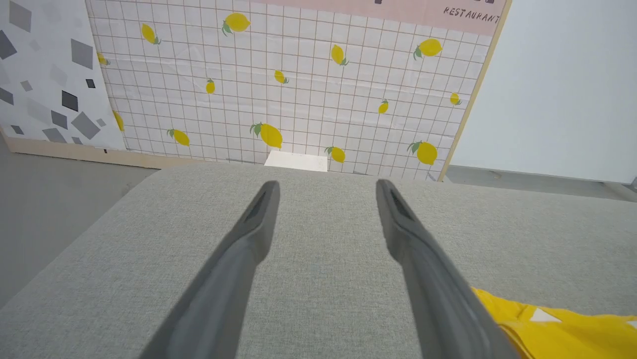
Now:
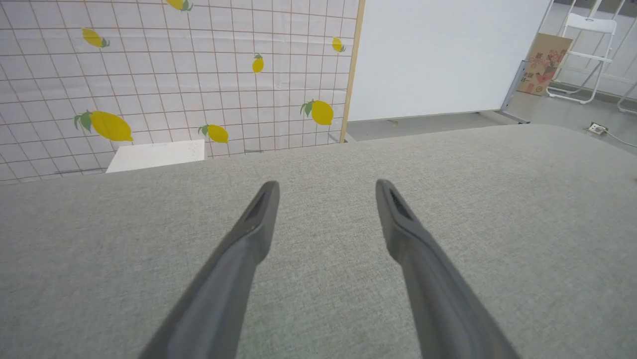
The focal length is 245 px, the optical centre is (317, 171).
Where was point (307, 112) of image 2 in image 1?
[413, 151]
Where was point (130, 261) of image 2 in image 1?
[339, 214]
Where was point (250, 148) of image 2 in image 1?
[358, 170]
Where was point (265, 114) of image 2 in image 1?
[377, 146]
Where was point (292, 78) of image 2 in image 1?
[408, 121]
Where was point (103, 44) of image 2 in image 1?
[284, 81]
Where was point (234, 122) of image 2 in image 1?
[352, 148]
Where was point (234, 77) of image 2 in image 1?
[362, 114]
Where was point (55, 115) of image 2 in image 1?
[240, 122]
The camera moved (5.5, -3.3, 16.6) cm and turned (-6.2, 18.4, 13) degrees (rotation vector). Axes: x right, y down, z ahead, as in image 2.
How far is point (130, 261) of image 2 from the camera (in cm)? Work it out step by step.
In image 1: (339, 214)
Lens distortion: small
With the camera's turn undone = (339, 214) rotated by (6.2, -18.4, -13) degrees = (266, 191)
Disparity in x = 266 - 130 = 136 px
Pixels from centre = 266 - 317 = -51 px
Depth = (focal length × move right - pixels from centre × move ahead) / disparity = (245 × 5.5 - (-51) × 16.6) / 136 = (1347.5 - (-846.6)) / 136 = 2194.1 / 136 = 16.1 cm
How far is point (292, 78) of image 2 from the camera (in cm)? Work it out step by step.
In image 1: (408, 121)
Lens distortion: small
With the camera's turn undone = (408, 121) rotated by (6.2, -18.4, -13) degrees = (312, 86)
Disparity in x = 312 - 292 = 20 px
Pixels from centre = 312 - 317 = -5 px
Depth = (focal length × move right - pixels from centre × move ahead) / disparity = (245 × 5.5 - (-5) × 16.6) / 20 = (1347.5 - (-83)) / 20 = 1430.5 / 20 = 71.5 cm
